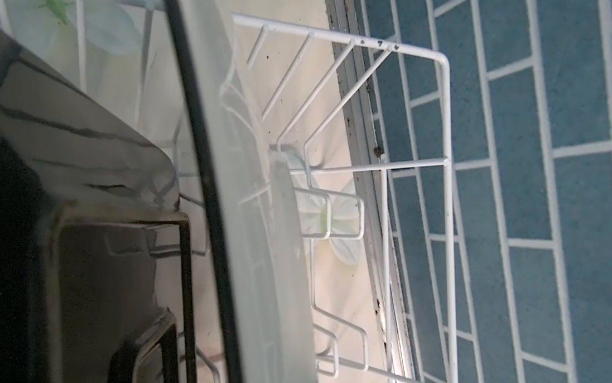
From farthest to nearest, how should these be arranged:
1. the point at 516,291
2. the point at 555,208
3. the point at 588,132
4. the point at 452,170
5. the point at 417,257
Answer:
the point at 417,257 → the point at 452,170 → the point at 516,291 → the point at 555,208 → the point at 588,132

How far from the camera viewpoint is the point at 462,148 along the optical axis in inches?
13.49

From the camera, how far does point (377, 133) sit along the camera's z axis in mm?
427

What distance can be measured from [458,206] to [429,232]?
0.046 meters

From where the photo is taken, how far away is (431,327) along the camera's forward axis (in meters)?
0.409

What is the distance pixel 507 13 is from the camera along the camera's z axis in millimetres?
295

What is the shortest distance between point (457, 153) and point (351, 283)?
14.5 centimetres

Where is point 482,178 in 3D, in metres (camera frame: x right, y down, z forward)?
(0.150, -0.009, 0.331)

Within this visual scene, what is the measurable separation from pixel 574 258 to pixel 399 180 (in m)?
0.172

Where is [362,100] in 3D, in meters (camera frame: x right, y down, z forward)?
(0.060, -0.089, 0.416)

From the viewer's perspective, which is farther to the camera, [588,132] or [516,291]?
[516,291]

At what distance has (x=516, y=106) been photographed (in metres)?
0.298

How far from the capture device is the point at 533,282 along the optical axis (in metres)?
0.306

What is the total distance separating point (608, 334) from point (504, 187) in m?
0.118

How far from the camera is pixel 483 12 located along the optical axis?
31.0cm

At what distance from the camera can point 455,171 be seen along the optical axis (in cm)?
35.3

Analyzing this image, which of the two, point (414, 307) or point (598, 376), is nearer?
point (598, 376)

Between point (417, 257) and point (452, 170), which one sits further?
point (417, 257)

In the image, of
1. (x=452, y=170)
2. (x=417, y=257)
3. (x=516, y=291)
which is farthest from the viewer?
(x=417, y=257)

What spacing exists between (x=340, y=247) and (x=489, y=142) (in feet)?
0.483

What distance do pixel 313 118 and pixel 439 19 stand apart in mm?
136

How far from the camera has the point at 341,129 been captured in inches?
13.68

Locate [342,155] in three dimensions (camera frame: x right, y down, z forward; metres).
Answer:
(0.033, -0.029, 0.347)
